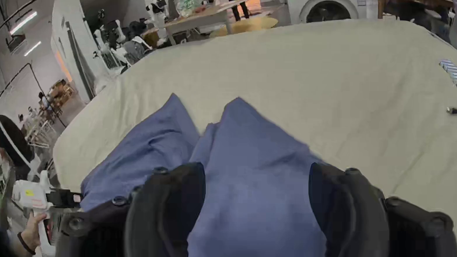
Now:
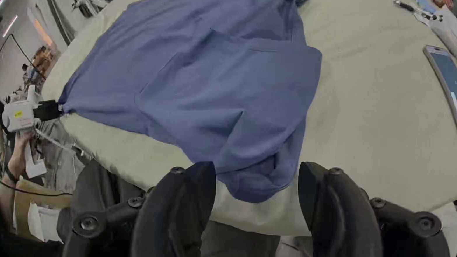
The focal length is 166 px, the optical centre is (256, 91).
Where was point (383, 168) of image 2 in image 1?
out of view
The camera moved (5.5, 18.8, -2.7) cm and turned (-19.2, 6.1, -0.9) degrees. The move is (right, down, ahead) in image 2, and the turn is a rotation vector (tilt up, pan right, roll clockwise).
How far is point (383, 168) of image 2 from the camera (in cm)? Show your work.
In image 1: out of view, so can't triangulate
Estimated depth ≈ 11.4 cm
